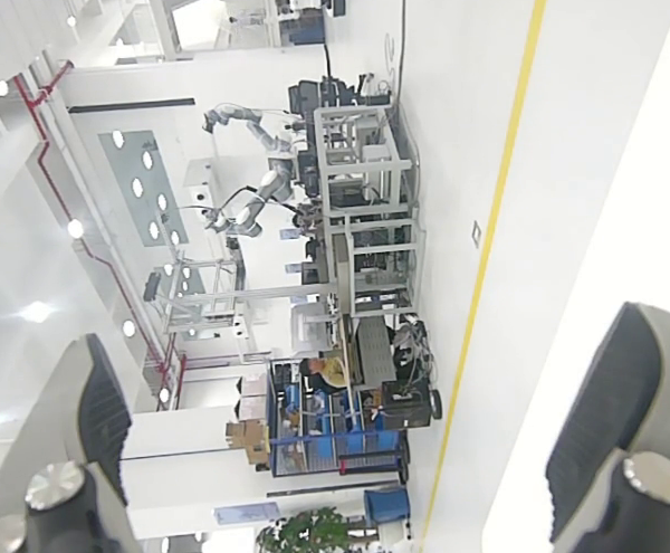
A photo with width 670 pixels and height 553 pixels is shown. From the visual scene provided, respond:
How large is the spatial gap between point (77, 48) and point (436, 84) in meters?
5.158

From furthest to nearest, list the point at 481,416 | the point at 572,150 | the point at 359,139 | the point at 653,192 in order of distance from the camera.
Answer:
the point at 359,139 → the point at 481,416 → the point at 572,150 → the point at 653,192

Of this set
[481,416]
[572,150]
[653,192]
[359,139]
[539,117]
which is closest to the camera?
[653,192]

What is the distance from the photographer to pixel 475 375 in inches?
121.26

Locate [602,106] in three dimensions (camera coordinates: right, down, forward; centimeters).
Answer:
(83.1, -52.0, 155.5)

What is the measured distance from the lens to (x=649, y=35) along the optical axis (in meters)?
1.328

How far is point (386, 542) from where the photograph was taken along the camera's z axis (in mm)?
5899

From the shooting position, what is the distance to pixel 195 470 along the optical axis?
599.6 cm

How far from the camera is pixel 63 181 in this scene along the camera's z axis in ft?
20.151

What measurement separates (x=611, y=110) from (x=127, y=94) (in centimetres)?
615.5

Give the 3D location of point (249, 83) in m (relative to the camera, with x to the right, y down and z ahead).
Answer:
(-1.039, -2.340, 6.246)

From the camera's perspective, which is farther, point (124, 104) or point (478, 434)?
point (124, 104)

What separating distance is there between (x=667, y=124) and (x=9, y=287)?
19.999 feet

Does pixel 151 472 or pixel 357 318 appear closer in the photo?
pixel 357 318

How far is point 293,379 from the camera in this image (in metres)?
5.783

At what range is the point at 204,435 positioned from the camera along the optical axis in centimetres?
626.0

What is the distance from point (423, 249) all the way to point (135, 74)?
4368 mm

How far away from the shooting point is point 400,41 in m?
4.192

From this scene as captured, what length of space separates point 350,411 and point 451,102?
10.920 ft

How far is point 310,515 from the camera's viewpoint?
5.907 meters

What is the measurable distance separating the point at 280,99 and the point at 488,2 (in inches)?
165.86

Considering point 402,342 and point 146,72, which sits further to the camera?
point 146,72

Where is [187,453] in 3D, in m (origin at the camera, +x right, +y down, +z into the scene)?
(-1.857, 2.246, 6.167)
